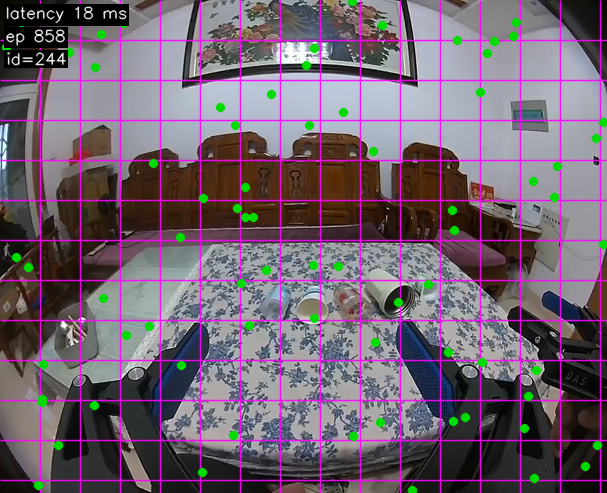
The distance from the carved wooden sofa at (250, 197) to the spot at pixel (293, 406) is 1.45m.
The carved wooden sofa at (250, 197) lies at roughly 1.57m from the camera.
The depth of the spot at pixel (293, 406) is 0.33m.
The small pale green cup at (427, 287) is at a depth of 0.58m.
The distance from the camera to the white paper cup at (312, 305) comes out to 0.51m.
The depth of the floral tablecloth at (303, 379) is 0.38m.
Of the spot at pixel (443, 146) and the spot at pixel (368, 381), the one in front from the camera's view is the spot at pixel (368, 381).
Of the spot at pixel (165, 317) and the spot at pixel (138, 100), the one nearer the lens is the spot at pixel (165, 317).
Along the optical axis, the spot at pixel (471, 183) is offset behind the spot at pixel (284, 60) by 0.27m.
